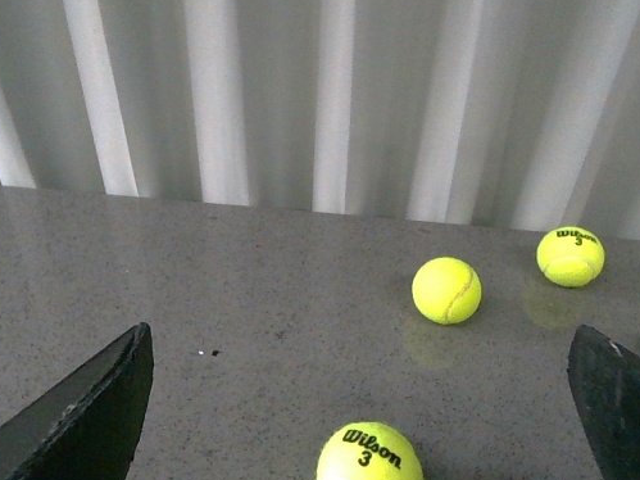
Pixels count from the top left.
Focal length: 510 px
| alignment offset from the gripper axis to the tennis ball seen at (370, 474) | Right: 2.8 centimetres / down: 20.9 centimetres |
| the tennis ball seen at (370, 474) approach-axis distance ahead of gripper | 11.9 centimetres |
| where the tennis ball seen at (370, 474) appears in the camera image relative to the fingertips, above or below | Below |
